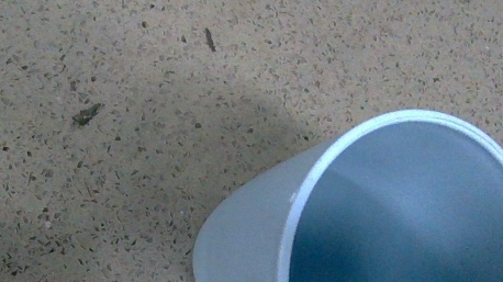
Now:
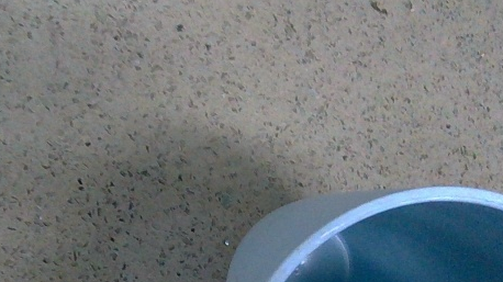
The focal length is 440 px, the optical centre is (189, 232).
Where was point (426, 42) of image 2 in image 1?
out of view
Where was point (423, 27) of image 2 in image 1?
out of view
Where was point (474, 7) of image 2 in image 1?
out of view
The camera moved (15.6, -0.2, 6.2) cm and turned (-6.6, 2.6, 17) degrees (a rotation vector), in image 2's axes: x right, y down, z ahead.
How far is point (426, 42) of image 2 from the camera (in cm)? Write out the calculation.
Match in image 1: out of view, so can't triangulate
Estimated depth ≈ 22.9 cm
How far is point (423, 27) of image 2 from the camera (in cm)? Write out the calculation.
Match in image 1: out of view, so can't triangulate
Estimated depth ≈ 22.9 cm
